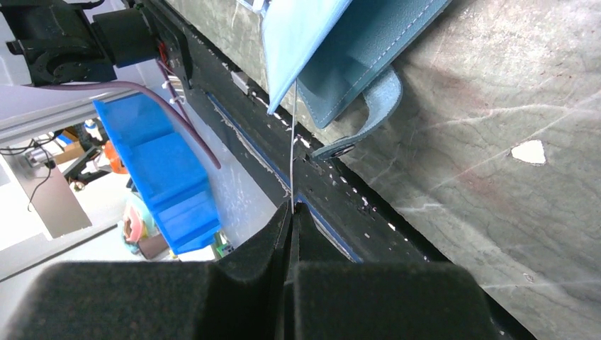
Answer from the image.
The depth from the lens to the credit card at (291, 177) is 26cm.
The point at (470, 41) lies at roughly 10cm from the camera.
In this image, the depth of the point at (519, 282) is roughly 13cm.
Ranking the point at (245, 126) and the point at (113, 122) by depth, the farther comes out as the point at (113, 122).
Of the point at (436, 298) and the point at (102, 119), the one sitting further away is the point at (102, 119).
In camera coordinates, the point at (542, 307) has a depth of 12cm.
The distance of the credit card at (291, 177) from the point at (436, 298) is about 23cm.
